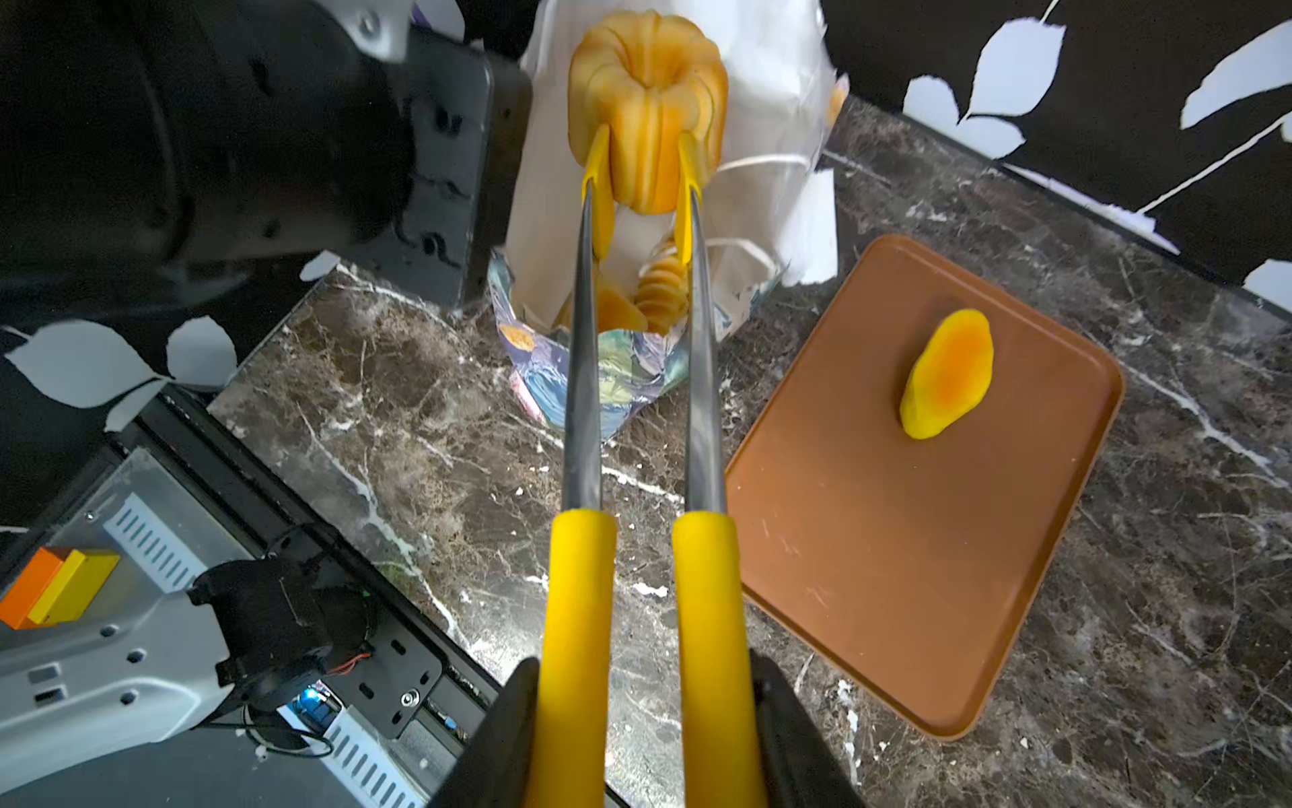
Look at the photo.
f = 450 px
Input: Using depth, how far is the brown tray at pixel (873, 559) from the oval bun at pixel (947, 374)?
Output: ~6.6 in
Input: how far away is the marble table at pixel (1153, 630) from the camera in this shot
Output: ~15.3 in
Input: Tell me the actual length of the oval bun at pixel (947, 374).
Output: ~4.8 in
